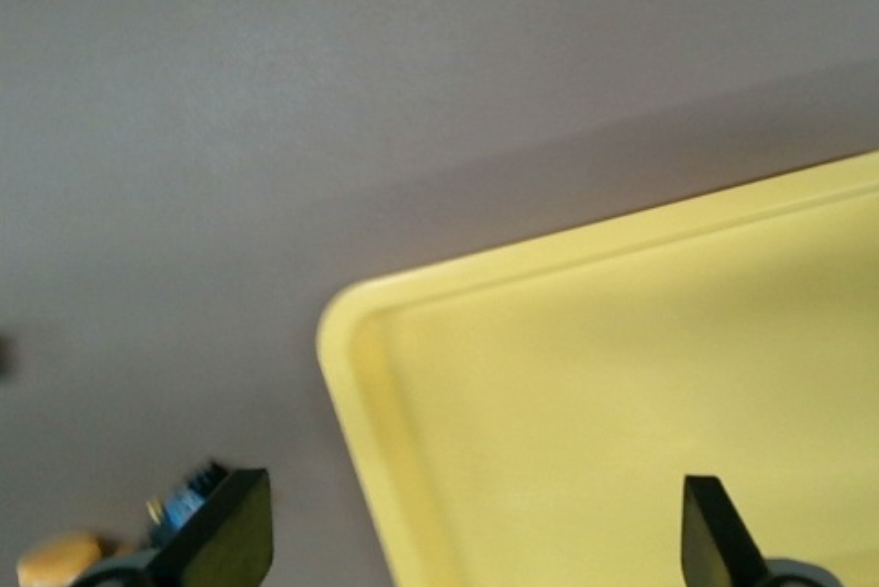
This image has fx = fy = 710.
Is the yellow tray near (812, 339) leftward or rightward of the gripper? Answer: right
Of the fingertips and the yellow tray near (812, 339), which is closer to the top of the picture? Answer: the yellow tray near (812, 339)
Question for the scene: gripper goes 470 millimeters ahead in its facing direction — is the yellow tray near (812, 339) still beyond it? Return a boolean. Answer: false
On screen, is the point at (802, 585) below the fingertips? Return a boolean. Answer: true
